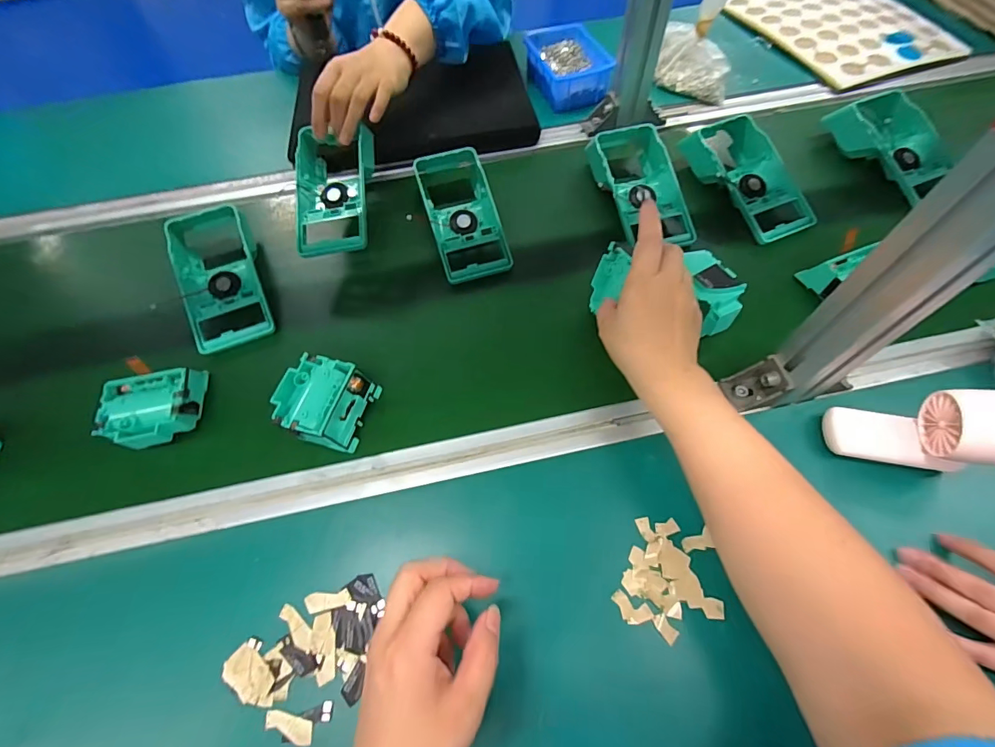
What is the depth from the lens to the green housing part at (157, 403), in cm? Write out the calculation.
Edge pixels: (93, 418), (205, 399)
True size across the view ≈ 10.9 cm
Size in pixels = √((205 − 93)² + (418 − 399)²) = 114 px
Focal length ≈ 440 px
Distance from the camera = focal length × true size / size in pixels = 440 × 10.9 / 114 = 42.1 cm
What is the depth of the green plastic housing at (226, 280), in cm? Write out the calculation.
Edge pixels: (199, 211), (239, 346)
True size across the view ≈ 16.3 cm
Size in pixels = √((239 − 199)² + (346 − 211)²) = 141 px
Distance from the camera = focal length × true size / size in pixels = 440 × 16.3 / 141 = 50.9 cm
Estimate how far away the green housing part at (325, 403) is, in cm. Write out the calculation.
Edge pixels: (277, 385), (362, 423)
True size across the view ≈ 9.1 cm
Size in pixels = √((362 − 277)² + (423 − 385)²) = 93 px
Distance from the camera = focal length × true size / size in pixels = 440 × 9.1 / 93 = 43.1 cm
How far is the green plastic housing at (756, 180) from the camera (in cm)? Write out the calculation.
Edge pixels: (712, 123), (781, 239)
True size across the view ≈ 16.7 cm
Size in pixels = √((781 − 712)² + (239 − 123)²) = 135 px
Distance from the camera = focal length × true size / size in pixels = 440 × 16.7 / 135 = 54.4 cm
